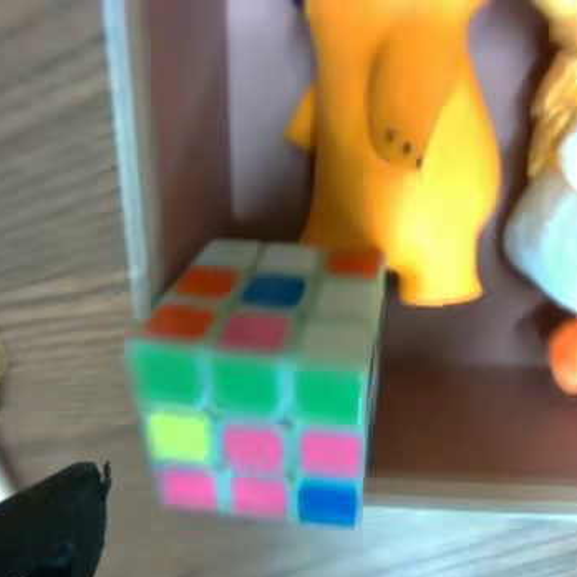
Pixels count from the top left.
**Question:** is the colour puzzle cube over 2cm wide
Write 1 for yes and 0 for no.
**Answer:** 1

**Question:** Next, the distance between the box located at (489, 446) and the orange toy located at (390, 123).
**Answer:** About 11cm, straight-line.

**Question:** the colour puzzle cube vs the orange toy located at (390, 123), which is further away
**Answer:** Looks like the orange toy.

